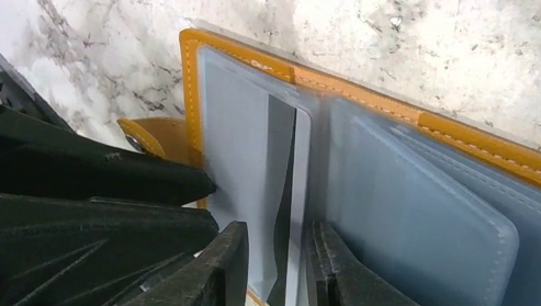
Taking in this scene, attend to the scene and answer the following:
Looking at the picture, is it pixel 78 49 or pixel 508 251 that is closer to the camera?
pixel 508 251

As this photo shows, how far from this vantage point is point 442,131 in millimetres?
105

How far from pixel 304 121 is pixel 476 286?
0.201 ft

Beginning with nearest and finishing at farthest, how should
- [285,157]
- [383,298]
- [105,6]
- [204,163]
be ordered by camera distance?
1. [383,298]
2. [285,157]
3. [204,163]
4. [105,6]

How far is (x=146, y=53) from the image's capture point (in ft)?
0.718

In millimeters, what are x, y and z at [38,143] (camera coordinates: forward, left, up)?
(164, 77, 3)

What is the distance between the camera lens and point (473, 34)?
98mm

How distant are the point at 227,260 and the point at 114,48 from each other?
17.2cm

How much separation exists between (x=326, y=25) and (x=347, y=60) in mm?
11

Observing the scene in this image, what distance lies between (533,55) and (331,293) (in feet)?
0.199

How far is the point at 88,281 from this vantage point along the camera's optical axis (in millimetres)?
164

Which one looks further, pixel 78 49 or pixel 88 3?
pixel 78 49

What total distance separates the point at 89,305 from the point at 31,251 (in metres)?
0.032

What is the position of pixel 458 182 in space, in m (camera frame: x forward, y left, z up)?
(0.099, -0.040, -0.006)

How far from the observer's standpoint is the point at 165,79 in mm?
212

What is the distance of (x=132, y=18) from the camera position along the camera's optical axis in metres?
0.221

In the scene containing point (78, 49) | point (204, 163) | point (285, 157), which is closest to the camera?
point (285, 157)

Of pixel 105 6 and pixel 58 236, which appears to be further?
pixel 105 6

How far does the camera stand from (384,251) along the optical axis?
0.391 ft

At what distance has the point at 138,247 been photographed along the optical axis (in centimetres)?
16.0

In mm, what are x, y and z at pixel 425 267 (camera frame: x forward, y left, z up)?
(108, -36, -27)

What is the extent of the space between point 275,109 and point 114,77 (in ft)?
0.472

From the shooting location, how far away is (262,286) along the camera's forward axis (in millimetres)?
177
